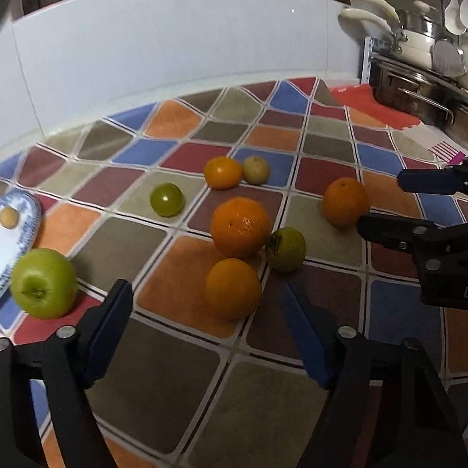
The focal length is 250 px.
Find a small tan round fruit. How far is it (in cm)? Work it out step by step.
Position in the image: (256, 171)
Edges: (256, 155), (256, 184)
Apparent size = 184 − 155 = 29 px
Real size ≈ 2.7 cm
Depth = focal length × real size / apparent size = 250 × 2.7 / 29 = 23.3 cm
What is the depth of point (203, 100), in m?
0.354
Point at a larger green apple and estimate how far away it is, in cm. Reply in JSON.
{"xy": [44, 280], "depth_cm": 12.5}
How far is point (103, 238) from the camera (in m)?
0.197
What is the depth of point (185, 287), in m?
0.158
